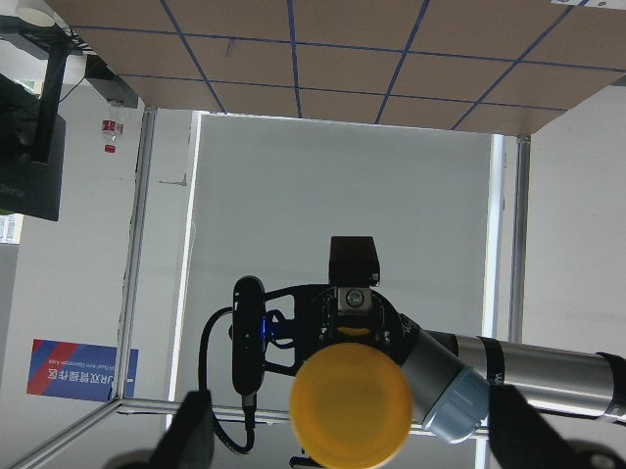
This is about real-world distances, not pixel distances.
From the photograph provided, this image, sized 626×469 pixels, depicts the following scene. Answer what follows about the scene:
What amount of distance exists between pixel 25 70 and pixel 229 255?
4.441ft

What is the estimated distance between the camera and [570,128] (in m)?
2.461

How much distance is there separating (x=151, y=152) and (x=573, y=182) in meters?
2.163

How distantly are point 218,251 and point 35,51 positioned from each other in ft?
4.746

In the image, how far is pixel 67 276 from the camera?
8.292ft

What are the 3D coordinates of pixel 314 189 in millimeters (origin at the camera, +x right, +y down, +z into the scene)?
(11, -248, 2502)

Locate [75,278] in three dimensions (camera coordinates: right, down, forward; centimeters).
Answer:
(-131.3, 24.4, 252.7)

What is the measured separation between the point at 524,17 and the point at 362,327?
754 millimetres

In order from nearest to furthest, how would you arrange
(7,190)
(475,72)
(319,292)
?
(319,292)
(475,72)
(7,190)

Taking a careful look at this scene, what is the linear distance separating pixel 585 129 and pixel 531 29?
6.382ft

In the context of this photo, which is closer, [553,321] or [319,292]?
[319,292]

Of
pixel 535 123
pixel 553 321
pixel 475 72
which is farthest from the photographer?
pixel 553 321

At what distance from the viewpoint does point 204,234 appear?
2.514 meters

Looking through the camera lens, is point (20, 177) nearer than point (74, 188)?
Yes

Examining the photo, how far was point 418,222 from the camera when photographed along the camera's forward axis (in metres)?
2.479

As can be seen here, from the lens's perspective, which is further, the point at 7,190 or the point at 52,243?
the point at 52,243

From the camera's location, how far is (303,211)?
8.198 ft

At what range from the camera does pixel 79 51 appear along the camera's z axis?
1206 millimetres

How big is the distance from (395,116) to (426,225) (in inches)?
48.24

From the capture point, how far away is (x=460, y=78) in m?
1.072

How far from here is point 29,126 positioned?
1.203 metres

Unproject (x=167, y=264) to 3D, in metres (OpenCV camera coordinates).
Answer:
(-0.806, 0.168, 2.520)

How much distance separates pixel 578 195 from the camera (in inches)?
96.07
